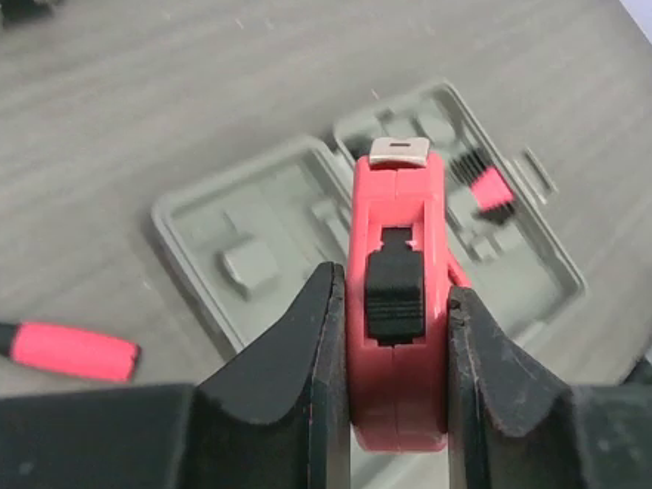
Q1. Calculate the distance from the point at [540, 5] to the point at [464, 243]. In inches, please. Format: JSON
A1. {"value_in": 11.8}

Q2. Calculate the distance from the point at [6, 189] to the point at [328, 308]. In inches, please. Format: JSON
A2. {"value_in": 11.7}

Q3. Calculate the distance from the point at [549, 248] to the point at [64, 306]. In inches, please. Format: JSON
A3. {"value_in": 13.3}

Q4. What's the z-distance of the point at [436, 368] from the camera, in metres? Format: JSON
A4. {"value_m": 0.121}

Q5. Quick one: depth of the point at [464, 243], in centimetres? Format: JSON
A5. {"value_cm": 45.1}

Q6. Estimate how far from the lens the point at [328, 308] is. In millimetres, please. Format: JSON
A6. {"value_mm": 120}

